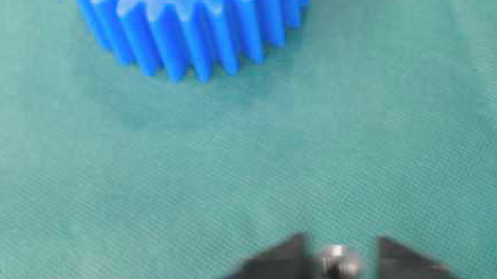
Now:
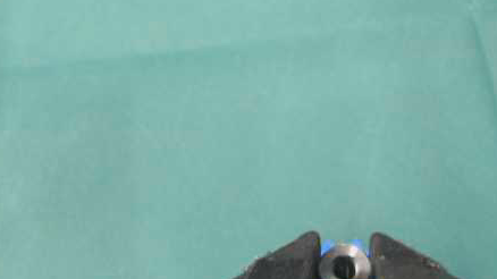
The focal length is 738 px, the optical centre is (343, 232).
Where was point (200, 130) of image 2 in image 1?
out of view
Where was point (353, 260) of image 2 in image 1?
moved
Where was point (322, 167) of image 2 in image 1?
out of view
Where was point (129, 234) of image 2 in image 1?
out of view
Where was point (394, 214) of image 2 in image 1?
out of view
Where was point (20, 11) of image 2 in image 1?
out of view
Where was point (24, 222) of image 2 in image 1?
out of view
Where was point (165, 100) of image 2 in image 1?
out of view
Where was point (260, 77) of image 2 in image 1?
out of view
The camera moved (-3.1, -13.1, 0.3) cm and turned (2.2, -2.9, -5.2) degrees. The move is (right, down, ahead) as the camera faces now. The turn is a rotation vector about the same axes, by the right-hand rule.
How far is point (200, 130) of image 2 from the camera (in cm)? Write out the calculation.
Same point in image 1: out of view, so can't triangulate
Depth by eye ≈ 31.1 cm
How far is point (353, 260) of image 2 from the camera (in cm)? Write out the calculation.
Same point in image 1: it moved, so can't triangulate
Depth by eye ≈ 14.4 cm
